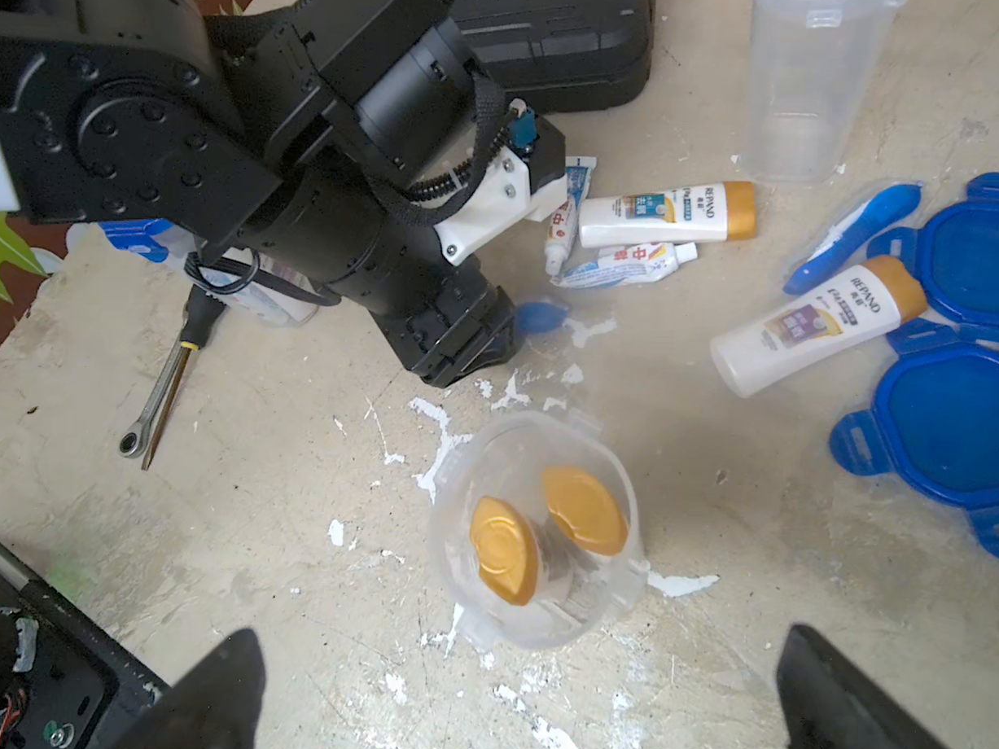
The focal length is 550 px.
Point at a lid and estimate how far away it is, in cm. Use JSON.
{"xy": [967, 421], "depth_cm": 29.8}
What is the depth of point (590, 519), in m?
0.22
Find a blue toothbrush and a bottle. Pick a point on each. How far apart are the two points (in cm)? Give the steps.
Blue toothbrush: pixel (896, 200), depth: about 35.1 cm
Bottle: pixel (869, 299), depth: about 32.1 cm
Gap across the image: about 7.1 cm
Depth gap = 35.1 - 32.1 = 3.0 cm
Total distance = sqrt(gap across the image^2 + depth gap^2) = sqrt(7.1^2 + 3.0^2) = 7.7 cm
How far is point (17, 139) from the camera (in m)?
0.15
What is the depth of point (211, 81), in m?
0.17
